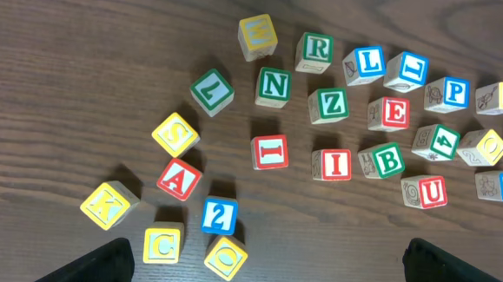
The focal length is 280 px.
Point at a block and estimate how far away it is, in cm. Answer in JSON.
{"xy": [112, 201], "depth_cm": 23.9}
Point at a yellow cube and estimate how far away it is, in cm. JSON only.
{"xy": [175, 136], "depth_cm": 25.0}
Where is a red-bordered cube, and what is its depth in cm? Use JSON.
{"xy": [180, 177], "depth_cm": 24.9}
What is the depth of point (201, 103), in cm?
25.9
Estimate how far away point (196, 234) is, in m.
0.278
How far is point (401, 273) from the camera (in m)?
0.310
